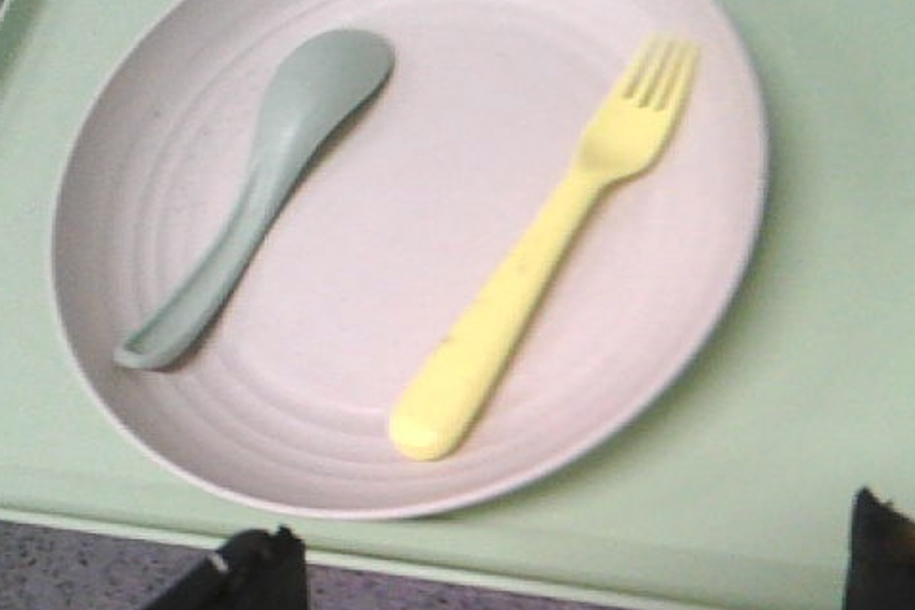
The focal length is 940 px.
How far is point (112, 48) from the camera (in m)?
0.383
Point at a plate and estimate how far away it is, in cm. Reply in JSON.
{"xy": [511, 0], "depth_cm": 35.3}
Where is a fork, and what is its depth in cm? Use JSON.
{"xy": [626, 135], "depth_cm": 31.5}
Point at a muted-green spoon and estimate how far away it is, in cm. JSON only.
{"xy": [336, 71], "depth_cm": 33.4}
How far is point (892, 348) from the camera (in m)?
0.272
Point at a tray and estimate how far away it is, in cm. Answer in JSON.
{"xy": [877, 355], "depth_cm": 27.2}
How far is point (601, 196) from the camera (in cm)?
31.2
